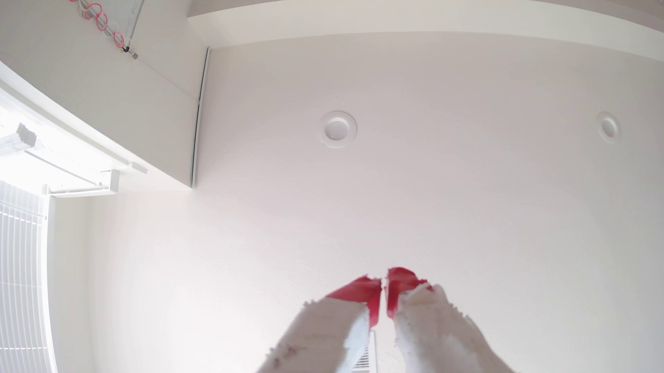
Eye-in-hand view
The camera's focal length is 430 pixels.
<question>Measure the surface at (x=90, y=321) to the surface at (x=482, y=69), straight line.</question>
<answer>Roughly 1.482 meters in a straight line.</answer>
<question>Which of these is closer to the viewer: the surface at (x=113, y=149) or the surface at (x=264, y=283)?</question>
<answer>It's the surface at (x=113, y=149).</answer>
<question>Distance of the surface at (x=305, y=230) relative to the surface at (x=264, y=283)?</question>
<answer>It's about 0.178 meters.</answer>
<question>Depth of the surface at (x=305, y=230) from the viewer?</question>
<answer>I'd say 1.087 meters.</answer>
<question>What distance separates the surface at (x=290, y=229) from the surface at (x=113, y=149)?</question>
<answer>About 0.506 meters apart.</answer>
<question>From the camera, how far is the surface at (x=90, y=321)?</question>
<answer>About 1.122 meters.</answer>
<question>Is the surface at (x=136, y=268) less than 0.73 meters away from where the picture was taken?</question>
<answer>no</answer>
